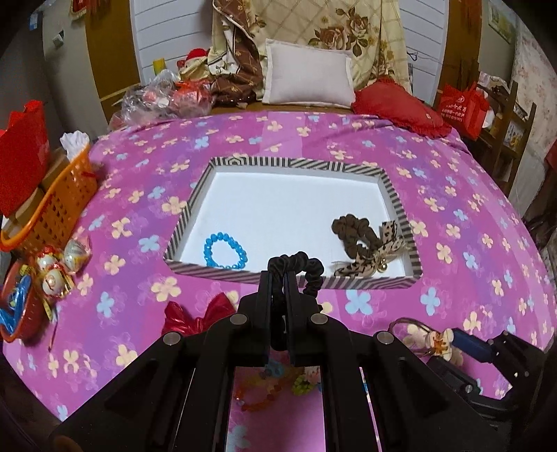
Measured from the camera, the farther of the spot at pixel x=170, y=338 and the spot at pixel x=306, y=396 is the spot at pixel x=306, y=396.
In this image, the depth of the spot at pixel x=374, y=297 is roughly 24 centimetres.
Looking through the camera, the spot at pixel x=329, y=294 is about 25 centimetres away.
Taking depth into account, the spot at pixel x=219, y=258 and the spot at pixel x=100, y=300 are 21 centimetres apart.
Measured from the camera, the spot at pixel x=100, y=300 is 23 centimetres away.
